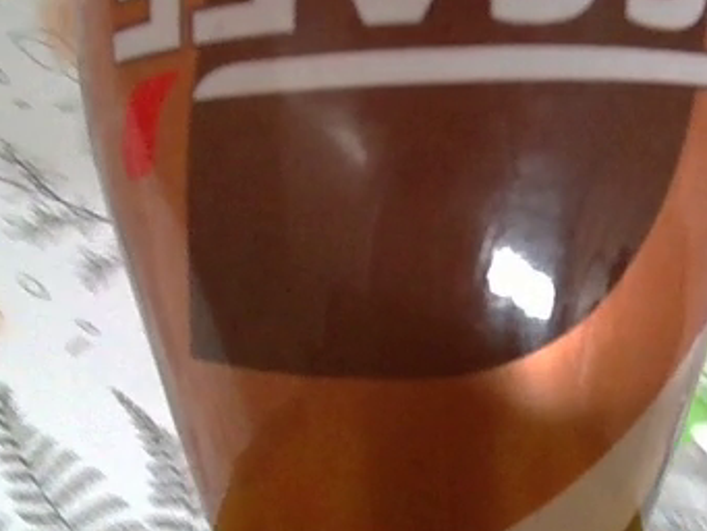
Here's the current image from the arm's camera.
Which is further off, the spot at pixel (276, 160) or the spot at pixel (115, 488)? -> the spot at pixel (115, 488)
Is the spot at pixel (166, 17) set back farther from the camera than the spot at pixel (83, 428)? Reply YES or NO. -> NO
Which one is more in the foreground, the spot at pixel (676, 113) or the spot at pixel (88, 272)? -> the spot at pixel (676, 113)
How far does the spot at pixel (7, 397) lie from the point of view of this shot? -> approximately 214 millimeters
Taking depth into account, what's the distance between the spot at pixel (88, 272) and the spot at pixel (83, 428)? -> approximately 42 millimeters
